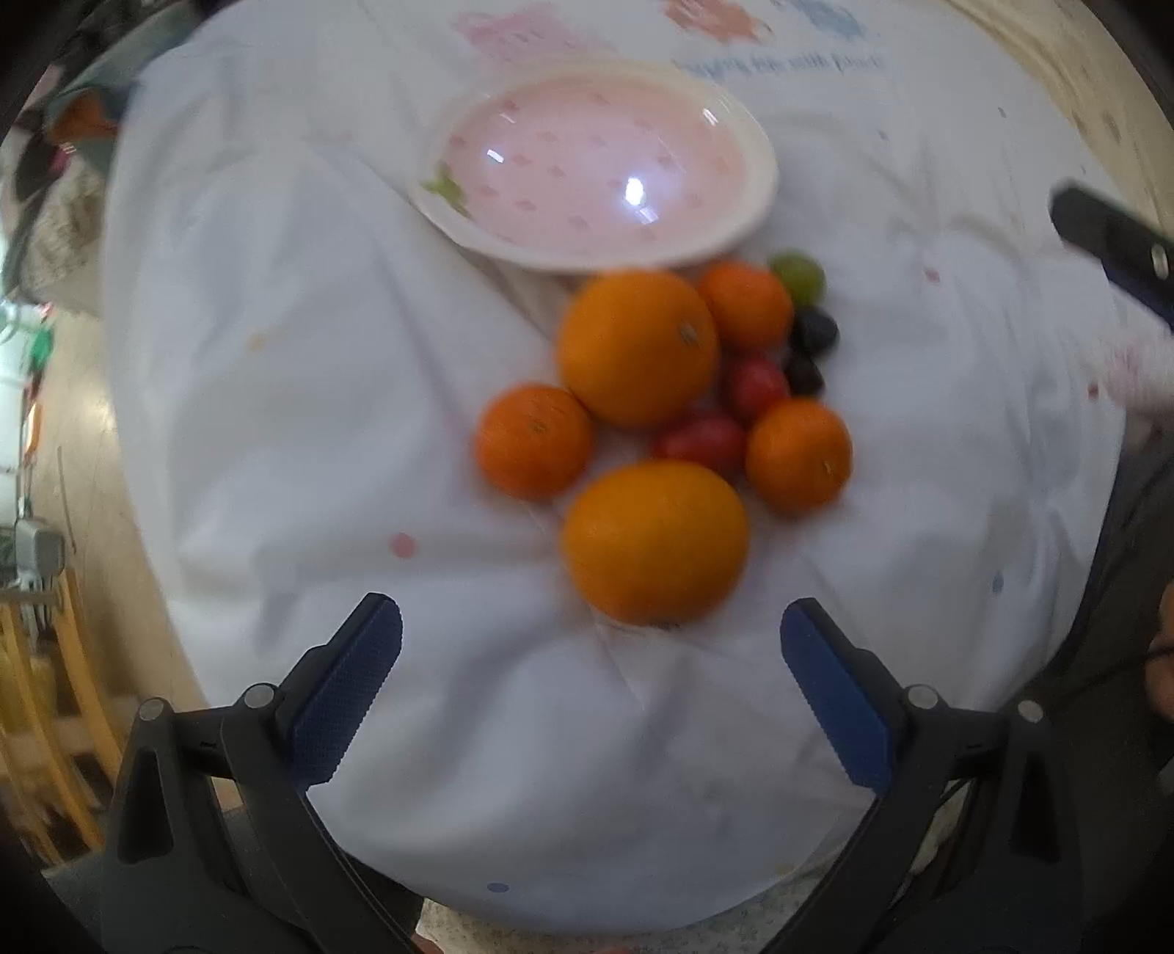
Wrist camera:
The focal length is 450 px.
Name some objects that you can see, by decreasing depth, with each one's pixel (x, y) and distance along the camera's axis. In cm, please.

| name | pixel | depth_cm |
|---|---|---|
| pink oval plate | [588, 164] | 21.6 |
| dark purple grape | [814, 332] | 17.9 |
| green round fruit | [804, 279] | 17.9 |
| dark purple grape | [804, 378] | 17.6 |
| orange fruit | [750, 310] | 16.8 |
| orange fruit | [533, 441] | 15.2 |
| orange fruit | [799, 459] | 14.8 |
| orange fruit | [637, 348] | 14.7 |
| orange fruit | [658, 541] | 12.9 |

